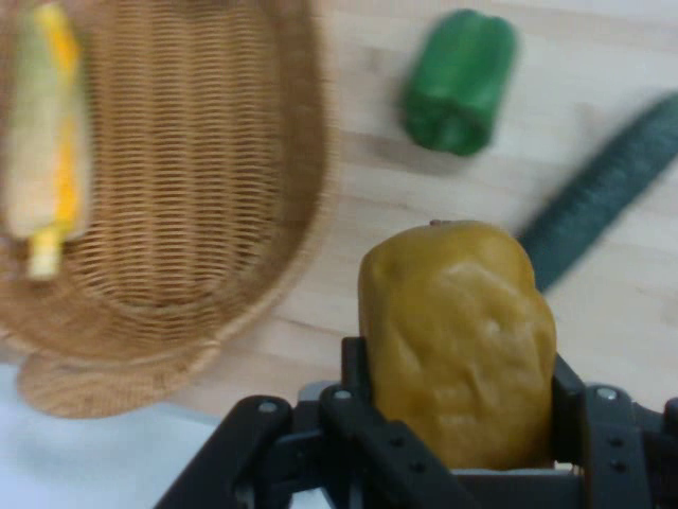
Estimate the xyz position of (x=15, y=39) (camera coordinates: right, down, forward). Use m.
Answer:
(-0.222, -0.147, 0.442)

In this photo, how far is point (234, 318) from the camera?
1.295ft

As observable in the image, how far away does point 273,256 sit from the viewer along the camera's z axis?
1.413ft

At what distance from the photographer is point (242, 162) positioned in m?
0.454

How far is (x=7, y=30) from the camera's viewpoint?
46.6 cm

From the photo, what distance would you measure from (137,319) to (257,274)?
0.086 m

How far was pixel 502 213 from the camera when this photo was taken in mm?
428

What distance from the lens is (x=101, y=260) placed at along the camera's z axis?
445mm

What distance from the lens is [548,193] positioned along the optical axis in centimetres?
42.8

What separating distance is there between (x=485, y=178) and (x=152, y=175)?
23.4cm

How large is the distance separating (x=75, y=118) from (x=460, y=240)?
1.212ft

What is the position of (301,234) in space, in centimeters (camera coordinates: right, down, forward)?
(-2.5, -1.2, 41.3)

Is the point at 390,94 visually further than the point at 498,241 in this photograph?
Yes

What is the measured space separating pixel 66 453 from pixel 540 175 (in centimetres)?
36.0

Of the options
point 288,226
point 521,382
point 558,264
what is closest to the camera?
point 521,382

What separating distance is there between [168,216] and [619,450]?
0.387 metres

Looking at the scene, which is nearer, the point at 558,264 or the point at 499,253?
the point at 499,253

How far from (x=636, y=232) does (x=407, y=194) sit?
0.148 m

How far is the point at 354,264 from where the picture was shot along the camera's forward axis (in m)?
0.430

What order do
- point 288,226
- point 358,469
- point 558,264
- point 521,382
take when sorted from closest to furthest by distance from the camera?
point 358,469 < point 521,382 < point 558,264 < point 288,226

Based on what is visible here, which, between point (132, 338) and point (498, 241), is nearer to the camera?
point (498, 241)

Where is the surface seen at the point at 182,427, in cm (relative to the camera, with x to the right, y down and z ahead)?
(-10.0, 11.2, 41.3)

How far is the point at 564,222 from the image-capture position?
387 millimetres
